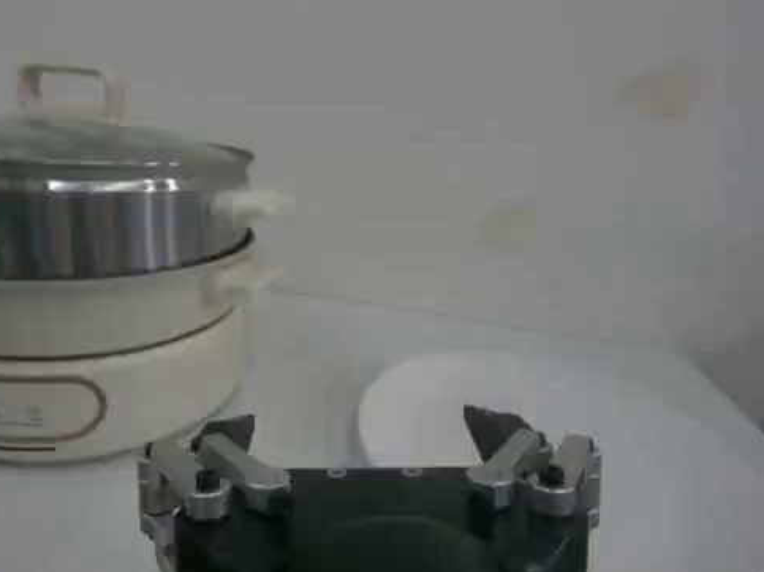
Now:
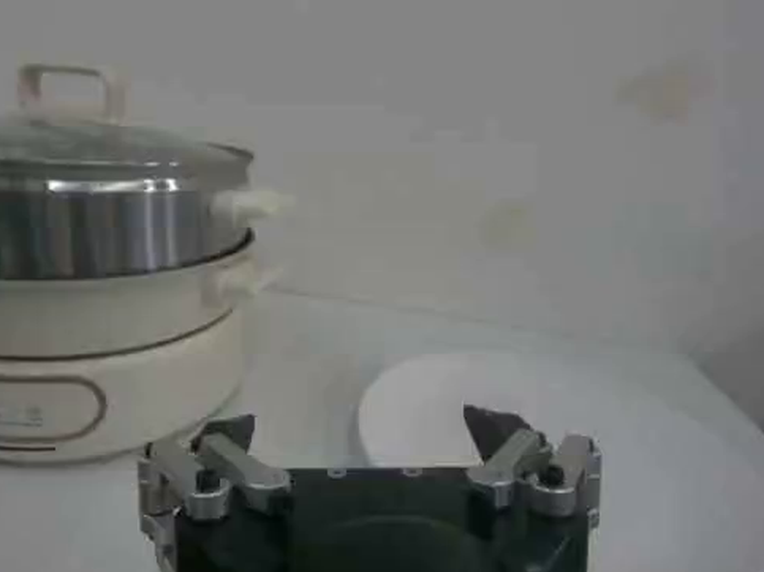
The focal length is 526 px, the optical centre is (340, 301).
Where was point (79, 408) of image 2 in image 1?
moved
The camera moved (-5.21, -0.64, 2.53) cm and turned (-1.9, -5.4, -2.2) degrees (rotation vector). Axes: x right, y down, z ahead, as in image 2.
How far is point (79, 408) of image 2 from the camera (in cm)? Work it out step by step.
In image 1: it moved, so can't triangulate
Depth ≈ 26.0 cm
